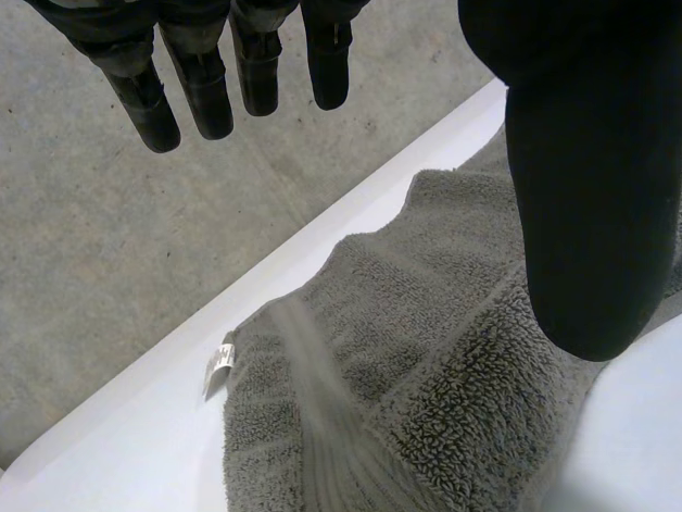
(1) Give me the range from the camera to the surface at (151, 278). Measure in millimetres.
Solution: 661 mm
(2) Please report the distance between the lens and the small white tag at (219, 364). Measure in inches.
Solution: 15.3 in
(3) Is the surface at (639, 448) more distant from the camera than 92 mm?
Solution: yep
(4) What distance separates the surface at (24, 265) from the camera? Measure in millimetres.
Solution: 593 mm
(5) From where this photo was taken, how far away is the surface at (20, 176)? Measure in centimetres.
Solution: 58.2 cm
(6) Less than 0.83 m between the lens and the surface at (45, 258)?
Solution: yep
